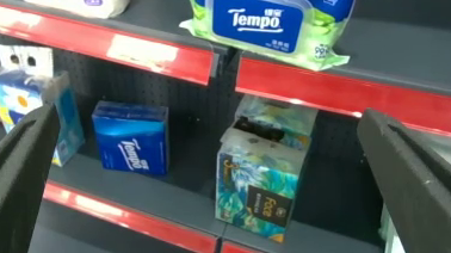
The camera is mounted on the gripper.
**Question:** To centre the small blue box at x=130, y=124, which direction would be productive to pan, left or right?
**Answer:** left

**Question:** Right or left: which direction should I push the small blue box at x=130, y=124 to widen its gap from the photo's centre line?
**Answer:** left

